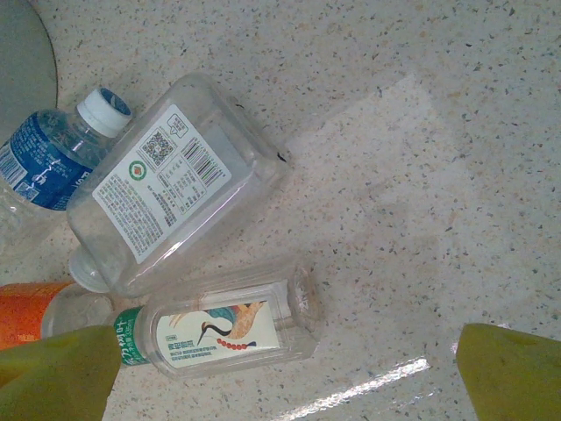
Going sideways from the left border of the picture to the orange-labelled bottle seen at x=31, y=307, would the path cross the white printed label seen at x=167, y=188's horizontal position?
no
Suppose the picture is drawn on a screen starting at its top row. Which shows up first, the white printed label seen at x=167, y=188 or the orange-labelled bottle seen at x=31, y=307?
the white printed label
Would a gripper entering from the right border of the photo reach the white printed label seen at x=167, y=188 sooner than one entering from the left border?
no
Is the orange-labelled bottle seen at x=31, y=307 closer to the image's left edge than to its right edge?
yes
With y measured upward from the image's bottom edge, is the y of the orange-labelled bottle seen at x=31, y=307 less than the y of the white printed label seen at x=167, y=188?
yes
